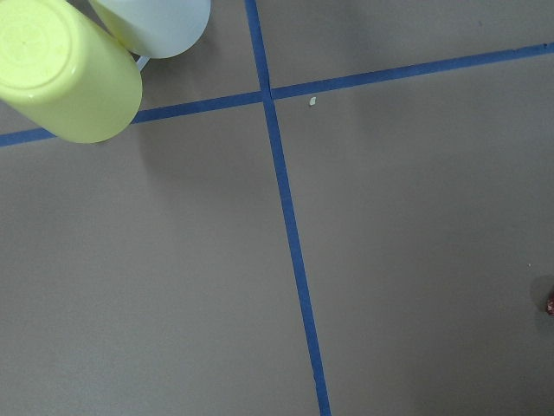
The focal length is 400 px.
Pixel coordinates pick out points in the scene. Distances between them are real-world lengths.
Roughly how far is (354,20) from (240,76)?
0.370 ft

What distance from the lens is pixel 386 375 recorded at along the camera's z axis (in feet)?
1.216

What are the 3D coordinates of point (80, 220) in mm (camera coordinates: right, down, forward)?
(-168, 9, 343)

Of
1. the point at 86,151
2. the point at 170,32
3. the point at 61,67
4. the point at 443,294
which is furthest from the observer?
the point at 443,294

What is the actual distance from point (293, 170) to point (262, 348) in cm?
16.2

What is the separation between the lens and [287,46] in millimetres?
351

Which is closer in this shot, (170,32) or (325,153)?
(170,32)

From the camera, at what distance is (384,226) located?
36.5cm

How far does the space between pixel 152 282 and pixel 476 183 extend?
1.000 ft

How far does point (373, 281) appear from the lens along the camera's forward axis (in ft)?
1.200

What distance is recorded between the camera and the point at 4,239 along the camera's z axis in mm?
339

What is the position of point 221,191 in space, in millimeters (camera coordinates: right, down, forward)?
(-49, -16, 352)

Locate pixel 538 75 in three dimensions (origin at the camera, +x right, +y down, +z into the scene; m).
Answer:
(0.241, -0.124, 0.370)

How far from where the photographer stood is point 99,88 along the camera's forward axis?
0.705 feet

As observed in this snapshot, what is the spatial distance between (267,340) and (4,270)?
0.762 ft

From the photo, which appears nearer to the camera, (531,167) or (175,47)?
(175,47)

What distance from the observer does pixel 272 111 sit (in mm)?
353

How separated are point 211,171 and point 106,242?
10.9 cm

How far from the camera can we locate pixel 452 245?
0.370m

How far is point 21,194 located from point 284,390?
0.285 meters

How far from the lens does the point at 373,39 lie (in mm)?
357

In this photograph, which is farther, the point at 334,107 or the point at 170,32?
the point at 334,107

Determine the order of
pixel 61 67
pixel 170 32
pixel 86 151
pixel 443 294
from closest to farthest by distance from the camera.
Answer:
pixel 61 67, pixel 170 32, pixel 86 151, pixel 443 294
